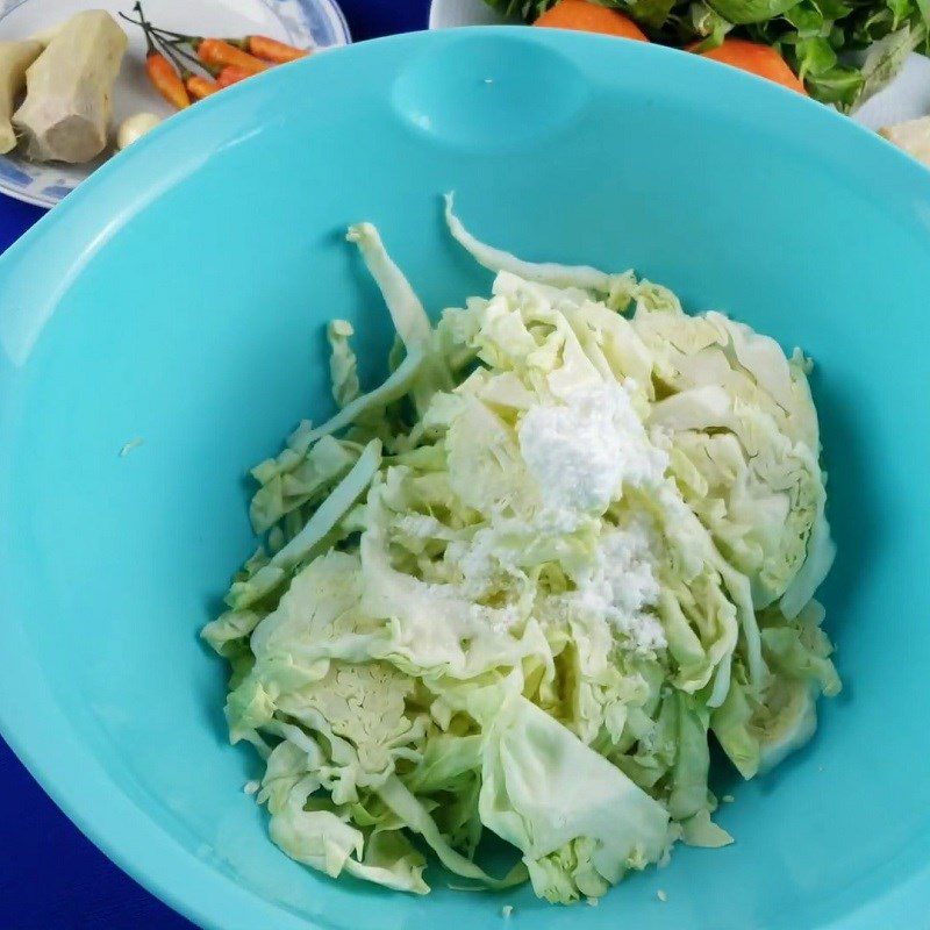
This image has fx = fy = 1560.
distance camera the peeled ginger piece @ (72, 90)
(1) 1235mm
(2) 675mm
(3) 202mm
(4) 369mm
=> (2) 675mm
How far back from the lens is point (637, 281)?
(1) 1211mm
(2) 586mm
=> (2) 586mm
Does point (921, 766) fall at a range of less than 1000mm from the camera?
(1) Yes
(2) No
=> (1) Yes
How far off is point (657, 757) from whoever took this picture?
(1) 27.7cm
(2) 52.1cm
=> (2) 52.1cm
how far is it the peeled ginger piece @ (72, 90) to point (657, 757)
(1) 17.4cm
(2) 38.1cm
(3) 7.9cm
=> (2) 38.1cm
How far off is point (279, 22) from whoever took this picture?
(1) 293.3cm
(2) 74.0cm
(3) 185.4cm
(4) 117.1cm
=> (2) 74.0cm
